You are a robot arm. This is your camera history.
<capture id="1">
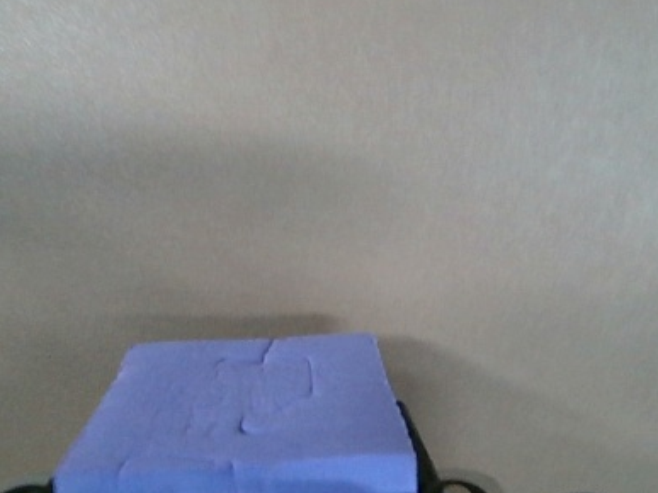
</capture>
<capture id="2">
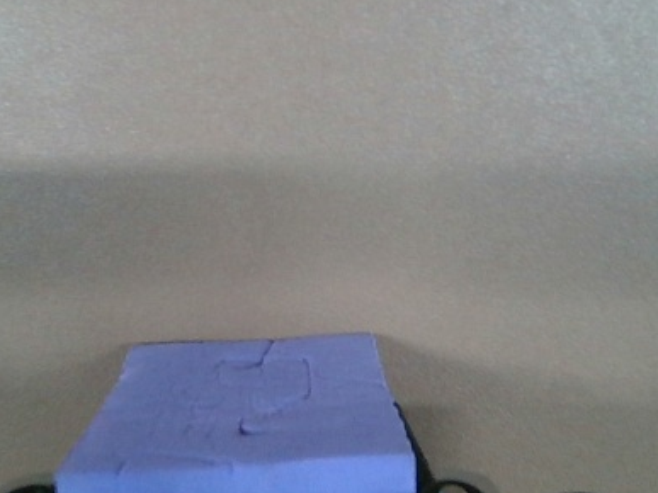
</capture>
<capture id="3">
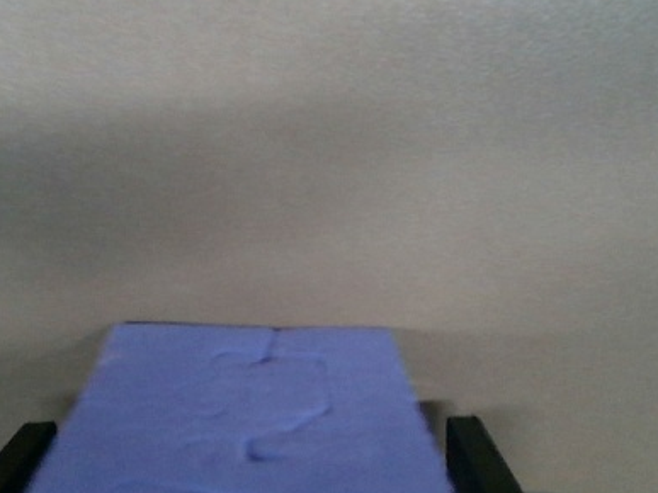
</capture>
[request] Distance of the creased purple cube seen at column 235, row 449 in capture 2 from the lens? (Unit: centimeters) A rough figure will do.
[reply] around 12 cm
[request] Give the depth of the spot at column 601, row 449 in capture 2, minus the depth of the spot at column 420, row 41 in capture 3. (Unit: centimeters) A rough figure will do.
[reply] 4 cm
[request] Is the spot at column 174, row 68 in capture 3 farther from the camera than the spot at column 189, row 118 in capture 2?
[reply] no
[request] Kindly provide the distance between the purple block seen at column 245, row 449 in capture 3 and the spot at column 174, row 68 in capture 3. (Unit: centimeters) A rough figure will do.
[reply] around 8 cm
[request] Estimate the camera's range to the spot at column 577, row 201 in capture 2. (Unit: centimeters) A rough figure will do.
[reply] around 16 cm
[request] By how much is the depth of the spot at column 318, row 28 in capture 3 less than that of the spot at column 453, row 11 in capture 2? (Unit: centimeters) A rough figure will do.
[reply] 2 cm
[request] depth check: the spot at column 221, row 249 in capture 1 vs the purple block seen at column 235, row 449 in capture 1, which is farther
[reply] the spot at column 221, row 249 in capture 1
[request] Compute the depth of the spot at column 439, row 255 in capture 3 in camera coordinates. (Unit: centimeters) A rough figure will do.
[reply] around 15 cm
